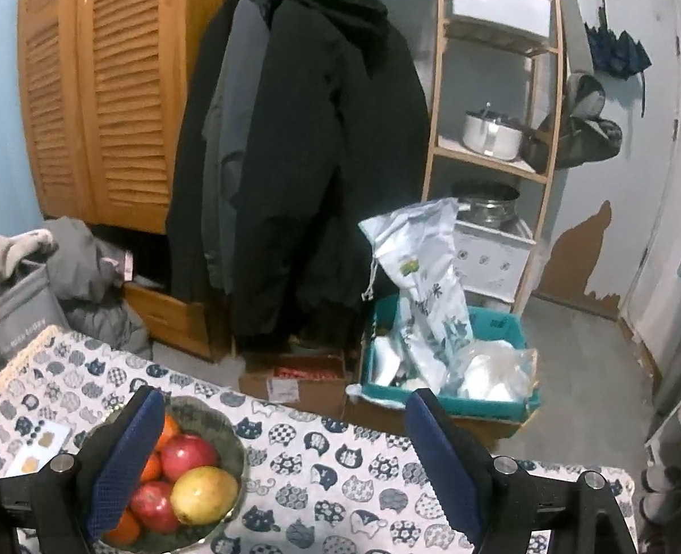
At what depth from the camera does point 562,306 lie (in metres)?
1.566

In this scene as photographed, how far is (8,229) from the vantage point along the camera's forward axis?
804mm

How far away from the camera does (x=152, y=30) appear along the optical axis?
21.56 inches

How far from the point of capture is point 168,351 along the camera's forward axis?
103.6cm

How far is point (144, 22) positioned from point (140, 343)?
924mm

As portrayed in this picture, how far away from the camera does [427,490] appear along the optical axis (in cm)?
40.0

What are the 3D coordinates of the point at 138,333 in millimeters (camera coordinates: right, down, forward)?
(-631, 174, 960)

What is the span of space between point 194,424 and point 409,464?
31.6 centimetres

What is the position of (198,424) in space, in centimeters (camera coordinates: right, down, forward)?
(-20.5, 21.7, 45.1)

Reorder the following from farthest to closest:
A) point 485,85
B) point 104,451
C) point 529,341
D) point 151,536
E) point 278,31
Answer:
point 529,341, point 485,85, point 278,31, point 151,536, point 104,451

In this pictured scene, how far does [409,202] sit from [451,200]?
11.9 centimetres

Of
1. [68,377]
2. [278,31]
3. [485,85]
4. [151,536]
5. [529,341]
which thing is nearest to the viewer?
[151,536]

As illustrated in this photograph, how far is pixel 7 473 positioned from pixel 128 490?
20.65 inches

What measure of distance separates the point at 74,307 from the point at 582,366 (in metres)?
1.856

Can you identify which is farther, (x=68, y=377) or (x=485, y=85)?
(x=485, y=85)

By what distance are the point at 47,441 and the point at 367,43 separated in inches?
37.25

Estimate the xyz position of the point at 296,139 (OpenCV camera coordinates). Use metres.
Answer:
(-0.069, -0.237, 0.568)

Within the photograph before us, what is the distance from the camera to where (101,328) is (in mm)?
835

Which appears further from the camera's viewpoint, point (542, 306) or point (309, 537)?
point (542, 306)

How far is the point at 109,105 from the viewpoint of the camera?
0.665 meters

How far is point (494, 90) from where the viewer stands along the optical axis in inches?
33.81

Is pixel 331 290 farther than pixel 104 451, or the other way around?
pixel 331 290

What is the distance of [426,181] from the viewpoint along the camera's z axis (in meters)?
0.755
